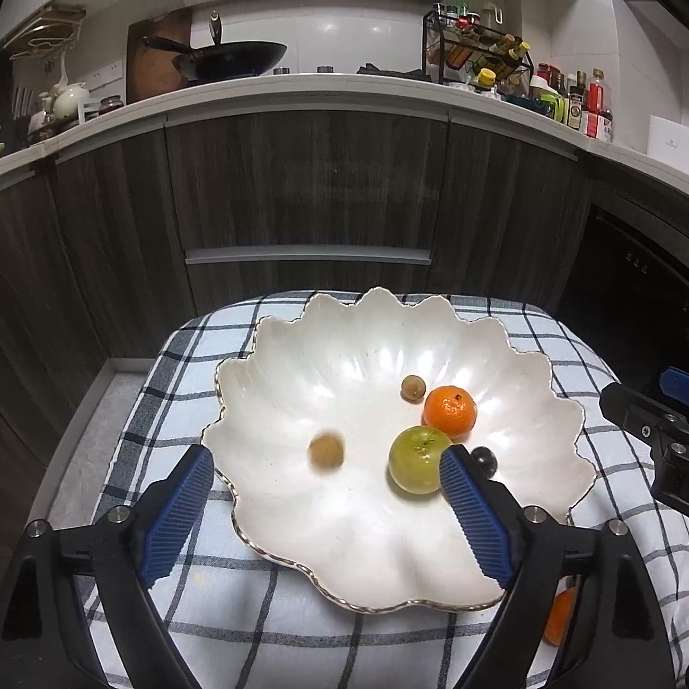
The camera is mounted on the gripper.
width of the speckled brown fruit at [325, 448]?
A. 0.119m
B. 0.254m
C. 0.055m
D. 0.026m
D.
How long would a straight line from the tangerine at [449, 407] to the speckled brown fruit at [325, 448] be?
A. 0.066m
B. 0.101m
B.
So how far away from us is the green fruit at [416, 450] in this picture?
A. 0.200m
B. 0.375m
A.
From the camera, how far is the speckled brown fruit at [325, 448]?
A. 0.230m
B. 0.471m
A.
